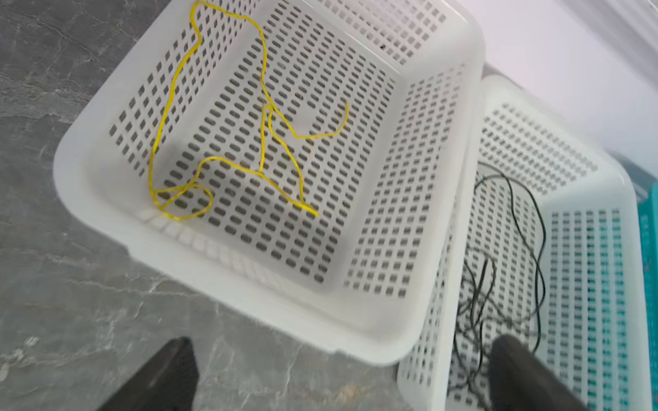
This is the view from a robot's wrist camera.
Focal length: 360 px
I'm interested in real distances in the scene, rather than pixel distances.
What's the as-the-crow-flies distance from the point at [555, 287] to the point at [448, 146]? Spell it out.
Twenty-seven centimetres.

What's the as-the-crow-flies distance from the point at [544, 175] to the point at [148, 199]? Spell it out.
Forty-seven centimetres.

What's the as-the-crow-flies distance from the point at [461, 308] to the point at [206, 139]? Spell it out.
Thirty-three centimetres.

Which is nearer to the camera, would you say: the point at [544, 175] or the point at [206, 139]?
The point at [206, 139].

